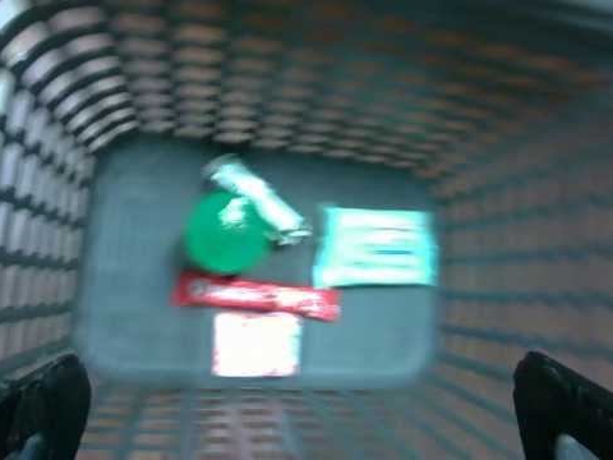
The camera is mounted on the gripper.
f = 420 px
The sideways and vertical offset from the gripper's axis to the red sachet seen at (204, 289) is 0.092 metres left and 0.148 metres down.
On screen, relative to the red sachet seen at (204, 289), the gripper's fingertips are lower.
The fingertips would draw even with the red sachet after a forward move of 0.254 metres.
